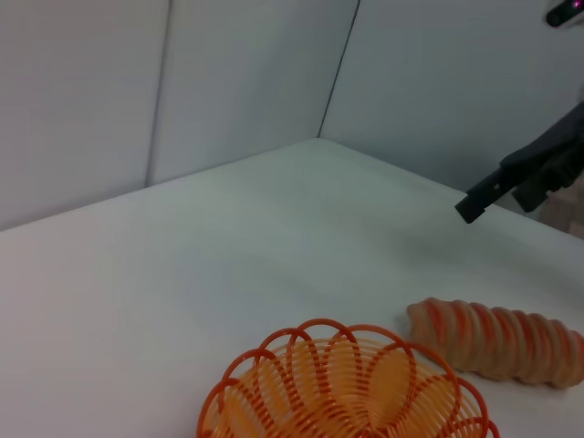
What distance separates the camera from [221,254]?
1.546 feet

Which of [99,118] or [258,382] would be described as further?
[99,118]

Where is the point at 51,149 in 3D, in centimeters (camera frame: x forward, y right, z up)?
(43.4, -18.1, 5.6)

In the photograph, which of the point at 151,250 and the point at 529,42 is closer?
the point at 151,250

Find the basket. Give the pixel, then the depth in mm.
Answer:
(351, 393), 325 mm

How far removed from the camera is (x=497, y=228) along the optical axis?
0.699m

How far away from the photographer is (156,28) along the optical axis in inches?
18.66

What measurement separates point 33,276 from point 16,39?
6.24 inches

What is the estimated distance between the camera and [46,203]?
45.3cm

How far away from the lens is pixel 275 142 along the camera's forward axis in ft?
2.475

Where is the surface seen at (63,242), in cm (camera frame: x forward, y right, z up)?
(42.8, -17.0, -1.6)

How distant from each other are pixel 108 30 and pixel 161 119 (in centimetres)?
11.3

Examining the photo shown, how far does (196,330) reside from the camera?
1.228 feet

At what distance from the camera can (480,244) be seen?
637 mm

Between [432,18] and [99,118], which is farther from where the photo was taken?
[432,18]

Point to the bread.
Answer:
(497, 340)

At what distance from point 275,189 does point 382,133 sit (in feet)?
0.966

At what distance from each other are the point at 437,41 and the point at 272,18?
283 millimetres

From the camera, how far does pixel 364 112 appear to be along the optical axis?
857 mm
